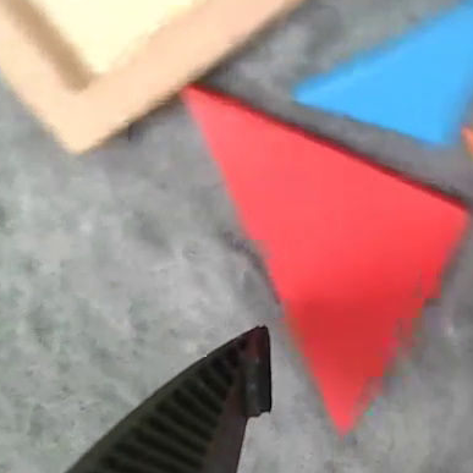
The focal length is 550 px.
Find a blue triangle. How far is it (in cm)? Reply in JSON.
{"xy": [414, 87], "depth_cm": 11.5}
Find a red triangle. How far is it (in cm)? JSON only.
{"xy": [357, 243], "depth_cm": 12.8}
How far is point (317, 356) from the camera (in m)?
0.141
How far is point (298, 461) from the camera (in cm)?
16.3
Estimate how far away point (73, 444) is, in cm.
15.7
